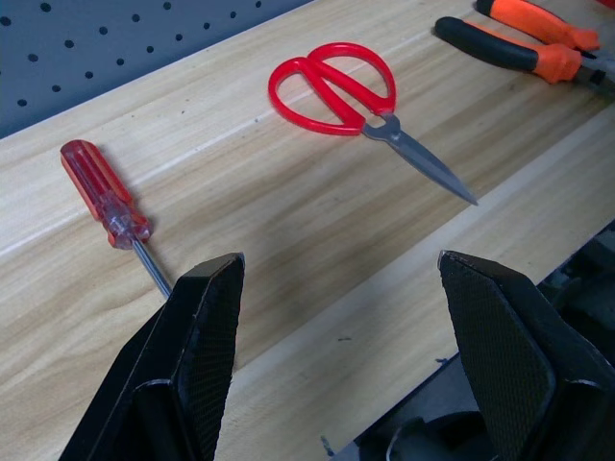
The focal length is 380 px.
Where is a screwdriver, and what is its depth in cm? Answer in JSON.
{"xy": [106, 198], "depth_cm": 21.1}
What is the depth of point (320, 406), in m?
0.17
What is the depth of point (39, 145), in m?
0.26
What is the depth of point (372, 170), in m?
0.23
